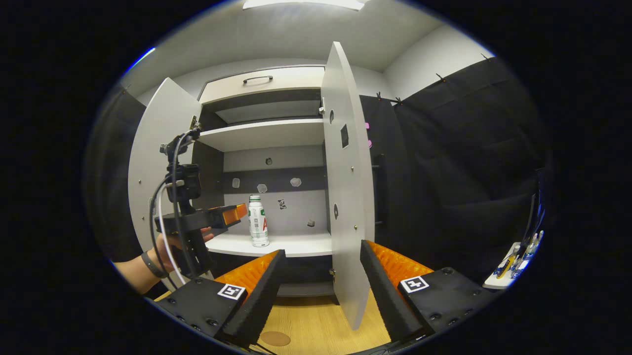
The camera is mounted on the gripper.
**What is the distance between the spot at pixel (284, 122) and the spot at pixel (276, 85), measured point to point? (Unit: cm)**
19.5

**closer one? the spot at pixel (289, 208) / the spot at pixel (204, 202)**
spot at pixel (204, 202)

**Relative to the camera, is the spot at pixel (413, 226) nearer than the spot at pixel (250, 128)? Yes or no?**
no

**Is the spot at pixel (284, 122) less than 20 cm away from where the picture was taken? Yes or no?**
no

**What is the depth value of the spot at pixel (276, 85)? (Unit: cm)**
45.6

**Find the distance between the spot at pixel (424, 179) and the camera. (Unit: cm)**
91.5

**What is the true 3D distance from the spot at pixel (250, 128) to the spot at pixel (424, 179)? (Unit: cm)**
107.8

